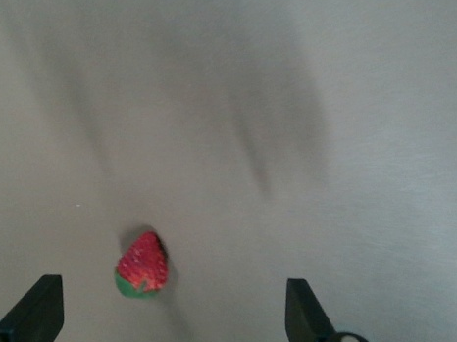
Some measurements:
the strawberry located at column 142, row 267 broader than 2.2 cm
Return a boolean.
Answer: True
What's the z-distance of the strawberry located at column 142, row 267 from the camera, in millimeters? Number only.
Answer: 227
